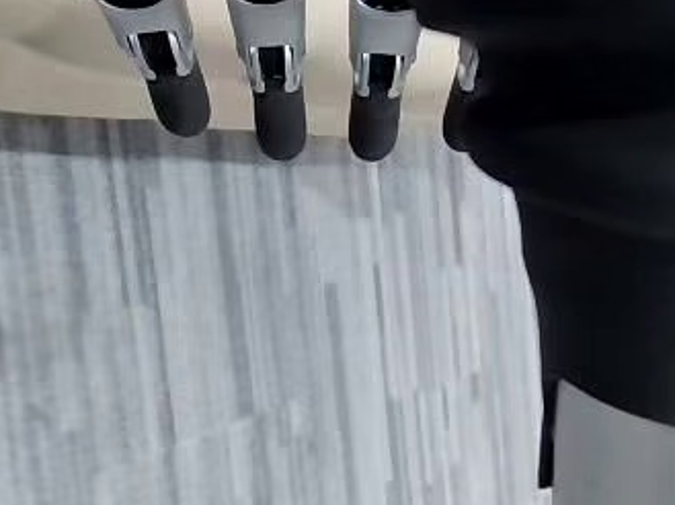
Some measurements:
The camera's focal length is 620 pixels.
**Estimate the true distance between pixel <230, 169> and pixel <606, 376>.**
Estimated: 791 millimeters.

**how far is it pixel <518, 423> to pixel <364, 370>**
~577 millimeters

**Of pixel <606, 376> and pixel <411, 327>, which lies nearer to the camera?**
It looks like pixel <606, 376> is nearer.

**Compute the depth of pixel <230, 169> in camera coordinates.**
The depth is 833 millimeters.

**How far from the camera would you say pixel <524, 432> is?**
Close to 1428 millimeters.

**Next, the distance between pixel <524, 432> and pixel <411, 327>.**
~529 millimeters

